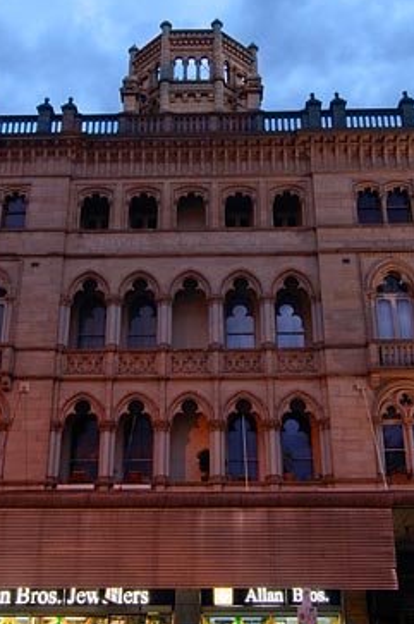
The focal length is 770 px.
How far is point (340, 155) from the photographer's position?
29.0 metres

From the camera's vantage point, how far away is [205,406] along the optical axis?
83.8 ft

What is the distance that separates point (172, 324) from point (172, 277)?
5.38 feet

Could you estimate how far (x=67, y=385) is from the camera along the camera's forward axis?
25.9m

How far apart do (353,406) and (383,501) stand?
501 cm

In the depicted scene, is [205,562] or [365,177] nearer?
[205,562]

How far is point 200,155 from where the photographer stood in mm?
29196

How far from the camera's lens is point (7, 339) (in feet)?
86.3

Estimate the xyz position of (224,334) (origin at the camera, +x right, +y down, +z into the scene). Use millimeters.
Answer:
(586, 751, 26945)

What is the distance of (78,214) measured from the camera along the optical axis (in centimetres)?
2863

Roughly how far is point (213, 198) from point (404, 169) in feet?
23.6

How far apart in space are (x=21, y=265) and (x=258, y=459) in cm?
1070

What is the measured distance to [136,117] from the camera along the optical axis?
1175 inches

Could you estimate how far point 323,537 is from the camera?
814 inches

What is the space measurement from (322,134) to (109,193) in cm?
827

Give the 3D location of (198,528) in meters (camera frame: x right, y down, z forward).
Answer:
(-0.24, 5.69, 20.75)

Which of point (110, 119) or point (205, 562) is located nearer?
point (205, 562)

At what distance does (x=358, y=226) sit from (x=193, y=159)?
6670mm

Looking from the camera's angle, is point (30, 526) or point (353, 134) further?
point (353, 134)

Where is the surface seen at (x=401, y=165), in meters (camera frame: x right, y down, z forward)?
(7.23, -5.47, 28.87)

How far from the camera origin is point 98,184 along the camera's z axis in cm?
2887
